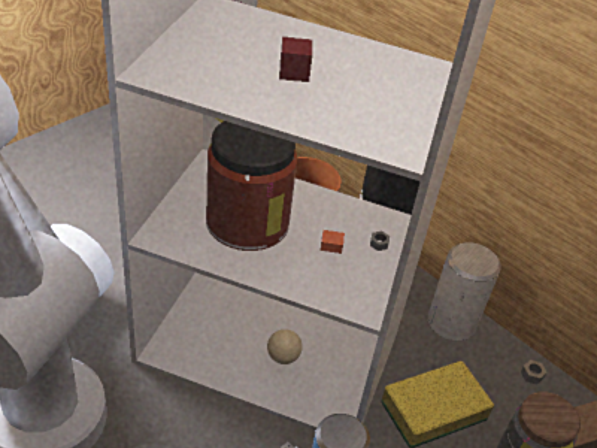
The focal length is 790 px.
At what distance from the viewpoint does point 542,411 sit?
84.0 centimetres

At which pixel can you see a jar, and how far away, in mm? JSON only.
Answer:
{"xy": [538, 439], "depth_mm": 822}

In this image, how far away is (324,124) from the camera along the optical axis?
2.195ft

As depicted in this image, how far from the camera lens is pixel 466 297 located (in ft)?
3.177

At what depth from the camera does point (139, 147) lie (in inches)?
30.44

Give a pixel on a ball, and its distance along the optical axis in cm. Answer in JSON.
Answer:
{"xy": [284, 347], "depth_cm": 93.6}

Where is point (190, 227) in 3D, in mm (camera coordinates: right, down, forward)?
(-114, 5, 844)

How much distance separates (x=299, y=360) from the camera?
3.185ft

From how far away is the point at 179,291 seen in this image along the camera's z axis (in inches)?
40.37

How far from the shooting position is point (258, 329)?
39.43 inches

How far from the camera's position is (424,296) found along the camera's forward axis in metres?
1.083
